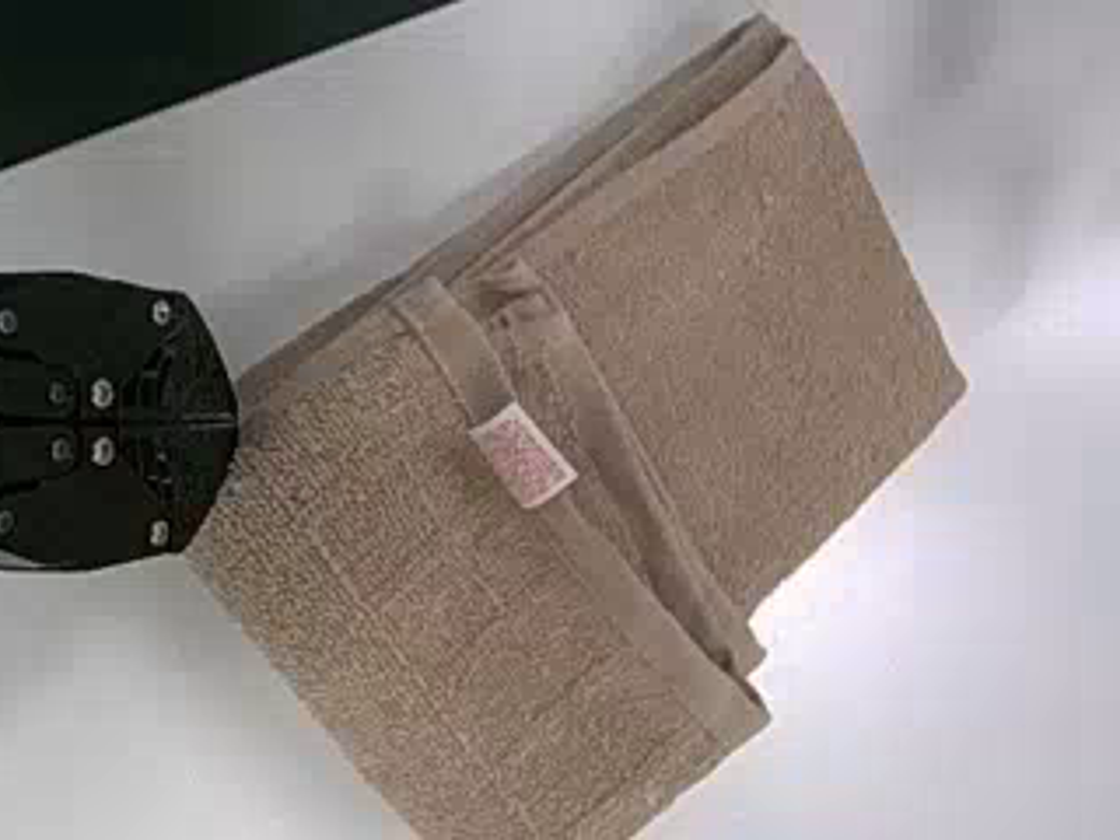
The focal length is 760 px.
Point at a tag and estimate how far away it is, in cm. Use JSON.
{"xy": [526, 460], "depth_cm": 21.8}
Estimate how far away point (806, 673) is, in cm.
32.7
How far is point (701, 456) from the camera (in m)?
0.264
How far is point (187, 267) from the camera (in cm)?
21.1
